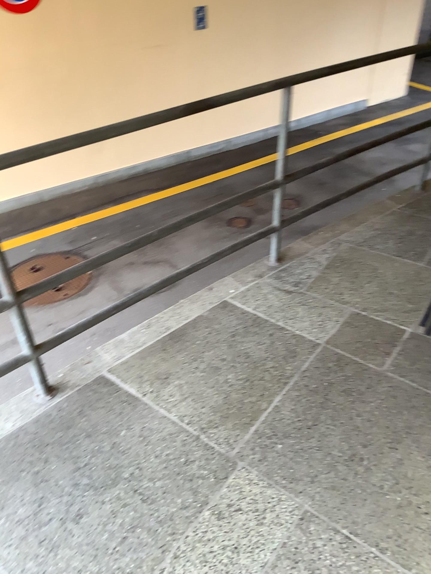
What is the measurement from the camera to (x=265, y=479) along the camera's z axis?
1544 mm

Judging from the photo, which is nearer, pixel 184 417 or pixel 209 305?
pixel 184 417

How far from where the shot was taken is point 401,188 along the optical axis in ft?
9.97

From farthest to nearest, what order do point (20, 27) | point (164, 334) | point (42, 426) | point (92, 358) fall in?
point (20, 27)
point (164, 334)
point (92, 358)
point (42, 426)

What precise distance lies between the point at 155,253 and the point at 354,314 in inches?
96.3

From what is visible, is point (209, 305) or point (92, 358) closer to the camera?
point (92, 358)

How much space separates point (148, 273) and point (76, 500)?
2610 mm

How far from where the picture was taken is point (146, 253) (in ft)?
14.3

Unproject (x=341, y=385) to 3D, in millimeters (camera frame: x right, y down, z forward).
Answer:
(496, 411, 1861)

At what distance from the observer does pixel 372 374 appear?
74.9 inches

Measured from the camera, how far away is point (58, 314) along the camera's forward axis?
3.60 m

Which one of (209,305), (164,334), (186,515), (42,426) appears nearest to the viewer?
(186,515)

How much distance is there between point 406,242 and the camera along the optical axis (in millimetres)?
2688

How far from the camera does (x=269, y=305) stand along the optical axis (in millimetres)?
2273

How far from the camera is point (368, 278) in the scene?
95.7 inches

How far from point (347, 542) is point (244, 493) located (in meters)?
0.33

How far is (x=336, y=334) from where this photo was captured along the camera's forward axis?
6.88ft

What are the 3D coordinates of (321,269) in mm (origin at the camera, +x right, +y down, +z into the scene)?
(564, -62, 2516)

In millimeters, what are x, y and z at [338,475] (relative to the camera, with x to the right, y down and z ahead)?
(406, 635, 1550)

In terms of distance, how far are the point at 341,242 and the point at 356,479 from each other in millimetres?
1507

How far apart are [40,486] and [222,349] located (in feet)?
2.83

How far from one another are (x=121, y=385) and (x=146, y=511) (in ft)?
1.76

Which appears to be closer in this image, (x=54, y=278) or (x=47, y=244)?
(x=54, y=278)
